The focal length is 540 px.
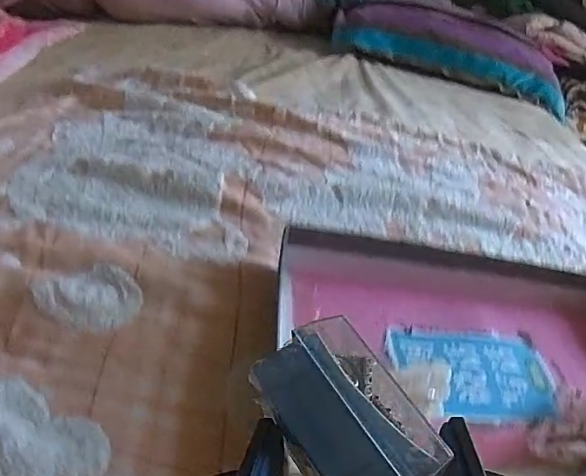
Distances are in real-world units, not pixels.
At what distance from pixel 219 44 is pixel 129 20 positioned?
0.288m

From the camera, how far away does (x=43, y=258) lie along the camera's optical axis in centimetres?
37.3

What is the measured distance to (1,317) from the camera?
0.316 metres

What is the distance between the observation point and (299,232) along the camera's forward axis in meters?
0.412

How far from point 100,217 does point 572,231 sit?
21.20 inches

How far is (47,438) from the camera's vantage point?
24.6 cm

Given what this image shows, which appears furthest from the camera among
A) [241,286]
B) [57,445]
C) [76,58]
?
[76,58]

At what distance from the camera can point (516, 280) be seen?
43.4 centimetres

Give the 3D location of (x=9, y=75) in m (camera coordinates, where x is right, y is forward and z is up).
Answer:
(-0.459, 0.753, 0.273)

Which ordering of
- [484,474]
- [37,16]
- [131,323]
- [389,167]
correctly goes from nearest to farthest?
[484,474] → [131,323] → [389,167] → [37,16]

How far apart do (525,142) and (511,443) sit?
745 millimetres

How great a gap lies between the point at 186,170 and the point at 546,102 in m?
1.052

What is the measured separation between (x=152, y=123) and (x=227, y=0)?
2.426 ft

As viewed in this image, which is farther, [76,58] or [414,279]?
[76,58]

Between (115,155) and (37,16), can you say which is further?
(37,16)

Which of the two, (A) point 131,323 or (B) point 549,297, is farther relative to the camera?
(B) point 549,297

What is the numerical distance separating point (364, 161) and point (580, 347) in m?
0.344

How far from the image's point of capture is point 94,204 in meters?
0.451

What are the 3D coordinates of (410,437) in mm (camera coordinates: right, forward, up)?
(23, 100, -40)

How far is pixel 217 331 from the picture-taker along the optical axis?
1.119 feet

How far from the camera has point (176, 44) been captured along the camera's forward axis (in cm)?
105.5

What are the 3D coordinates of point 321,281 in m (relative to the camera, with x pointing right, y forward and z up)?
(0.022, 0.410, -0.033)

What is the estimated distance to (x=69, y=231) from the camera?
0.408 m
